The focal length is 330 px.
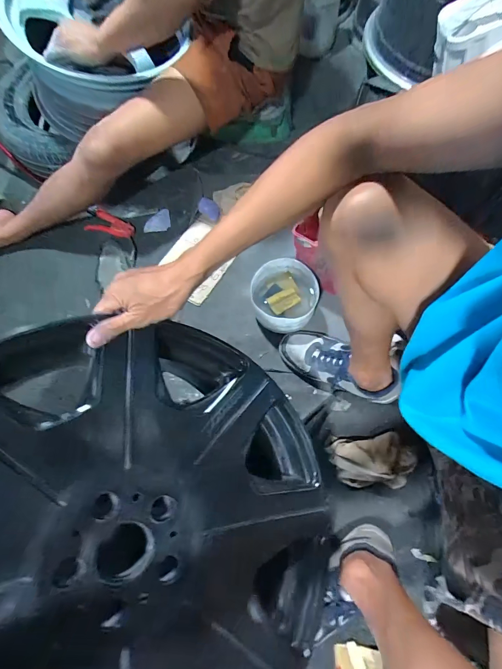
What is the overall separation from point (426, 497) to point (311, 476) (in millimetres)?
344

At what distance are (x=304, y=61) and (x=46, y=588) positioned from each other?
4.884 feet

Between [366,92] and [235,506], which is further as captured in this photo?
[366,92]

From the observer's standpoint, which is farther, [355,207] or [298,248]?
[298,248]

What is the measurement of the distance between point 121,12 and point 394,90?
1.652 ft

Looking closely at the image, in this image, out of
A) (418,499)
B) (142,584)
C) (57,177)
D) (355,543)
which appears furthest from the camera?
(57,177)

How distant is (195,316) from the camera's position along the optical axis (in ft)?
2.54

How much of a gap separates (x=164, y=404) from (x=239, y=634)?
297 millimetres

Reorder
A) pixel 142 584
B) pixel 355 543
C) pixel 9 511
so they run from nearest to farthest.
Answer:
pixel 9 511
pixel 142 584
pixel 355 543

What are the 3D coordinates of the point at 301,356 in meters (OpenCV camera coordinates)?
(0.114, 0.049, 0.731)

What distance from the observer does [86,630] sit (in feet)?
1.13

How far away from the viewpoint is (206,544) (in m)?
0.41

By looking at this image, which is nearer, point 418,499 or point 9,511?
point 9,511

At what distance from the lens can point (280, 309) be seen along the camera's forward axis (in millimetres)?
768

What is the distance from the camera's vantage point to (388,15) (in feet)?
2.37

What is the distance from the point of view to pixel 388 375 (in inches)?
24.98

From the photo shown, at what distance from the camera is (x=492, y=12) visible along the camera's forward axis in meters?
0.51

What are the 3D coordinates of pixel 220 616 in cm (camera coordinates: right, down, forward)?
(-3.8, 34.8, 40.1)

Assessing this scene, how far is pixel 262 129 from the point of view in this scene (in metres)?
1.01

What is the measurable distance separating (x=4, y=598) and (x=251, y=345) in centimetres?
57.7

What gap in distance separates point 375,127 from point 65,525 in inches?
20.05

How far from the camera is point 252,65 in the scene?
2.380ft

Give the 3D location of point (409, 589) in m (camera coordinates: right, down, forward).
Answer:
(0.292, 0.470, 0.600)
